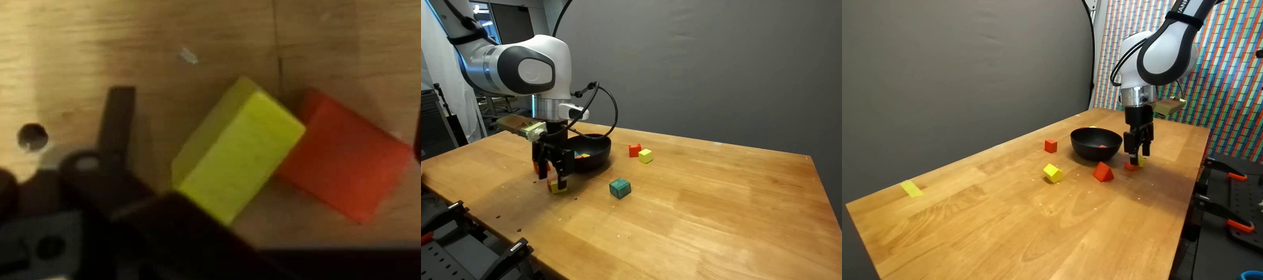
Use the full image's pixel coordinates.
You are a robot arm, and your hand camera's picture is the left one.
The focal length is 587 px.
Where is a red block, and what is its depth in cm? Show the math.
Location: (347, 161)
Edge pixels: (314, 197), (363, 117)
Size in pixels = sqrt((363 - 314)^2 + (197 - 117)^2) = 94 px
Actual size ≈ 2.7 cm
Depth = focal length * actual size / size in pixels = 587 * 2.7 / 94 = 16.9 cm
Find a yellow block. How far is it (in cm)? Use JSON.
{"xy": [239, 155], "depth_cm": 15.7}
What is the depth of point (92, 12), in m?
0.181
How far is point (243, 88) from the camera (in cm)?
16.9
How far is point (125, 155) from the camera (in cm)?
12.7
